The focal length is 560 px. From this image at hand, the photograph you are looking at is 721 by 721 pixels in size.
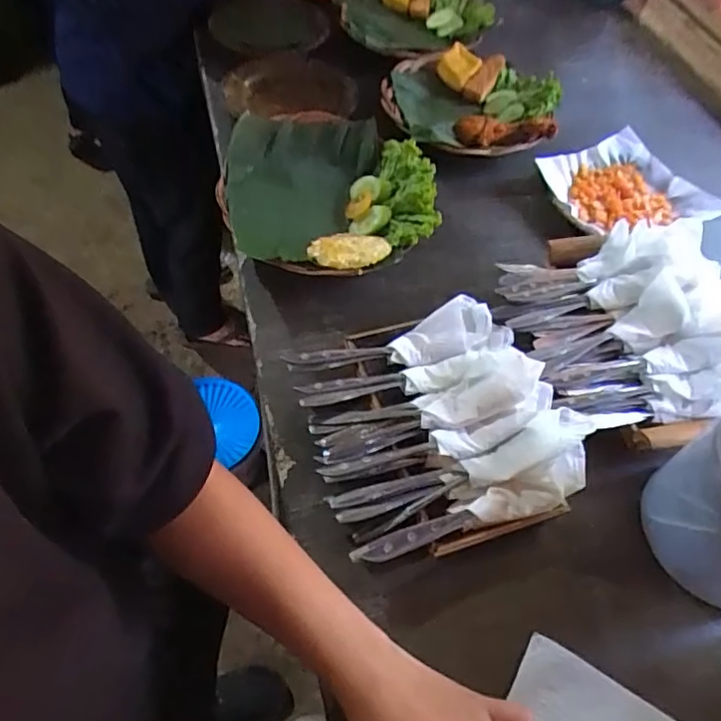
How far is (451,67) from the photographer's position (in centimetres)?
85.2

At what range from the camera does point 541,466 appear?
0.464 m

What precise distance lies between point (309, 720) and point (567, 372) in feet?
3.050

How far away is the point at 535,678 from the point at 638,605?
4.33 inches

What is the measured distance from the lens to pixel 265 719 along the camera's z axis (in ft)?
4.149

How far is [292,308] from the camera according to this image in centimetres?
61.7

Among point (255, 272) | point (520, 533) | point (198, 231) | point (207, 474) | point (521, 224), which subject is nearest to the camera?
point (207, 474)

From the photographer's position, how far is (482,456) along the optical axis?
49.0 cm

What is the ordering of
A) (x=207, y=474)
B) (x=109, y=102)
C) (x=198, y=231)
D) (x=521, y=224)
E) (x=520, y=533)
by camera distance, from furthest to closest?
(x=198, y=231)
(x=109, y=102)
(x=521, y=224)
(x=520, y=533)
(x=207, y=474)

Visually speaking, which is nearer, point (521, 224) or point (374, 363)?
point (374, 363)

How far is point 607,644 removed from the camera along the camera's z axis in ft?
1.471

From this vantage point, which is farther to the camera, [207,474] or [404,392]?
[404,392]

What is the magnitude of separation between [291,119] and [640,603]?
66.8 centimetres

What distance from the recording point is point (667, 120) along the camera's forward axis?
0.921 metres

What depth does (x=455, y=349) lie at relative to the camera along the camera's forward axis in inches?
21.95

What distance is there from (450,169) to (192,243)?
29.48 inches

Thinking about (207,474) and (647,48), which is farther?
(647,48)

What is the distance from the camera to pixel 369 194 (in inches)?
27.00

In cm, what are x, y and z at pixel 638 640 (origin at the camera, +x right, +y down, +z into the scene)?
(22.3, 22.5, 45.1)

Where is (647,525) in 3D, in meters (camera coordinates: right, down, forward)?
(0.252, 0.144, 0.493)

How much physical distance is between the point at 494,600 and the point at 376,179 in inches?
19.17

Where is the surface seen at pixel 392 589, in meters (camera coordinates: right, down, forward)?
(0.026, 0.185, 0.457)

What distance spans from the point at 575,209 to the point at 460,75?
30.8 centimetres
